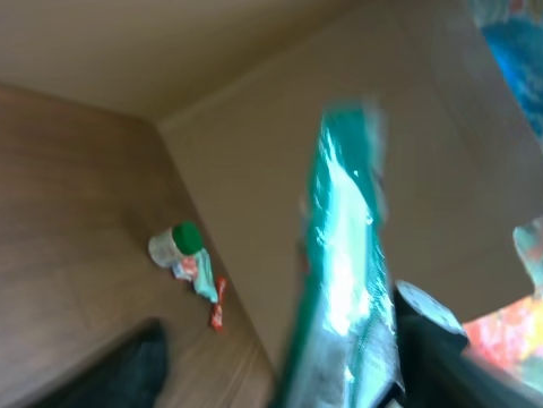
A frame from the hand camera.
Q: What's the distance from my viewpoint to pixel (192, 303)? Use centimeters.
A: Approx. 75.4 centimeters
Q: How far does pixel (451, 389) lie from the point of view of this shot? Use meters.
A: Approx. 0.063 meters
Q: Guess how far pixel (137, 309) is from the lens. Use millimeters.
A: Approx. 598 millimeters
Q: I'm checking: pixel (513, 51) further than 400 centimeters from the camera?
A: Nope
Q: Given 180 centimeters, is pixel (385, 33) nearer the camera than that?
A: Yep
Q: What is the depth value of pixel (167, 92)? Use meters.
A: Approx. 0.833 meters
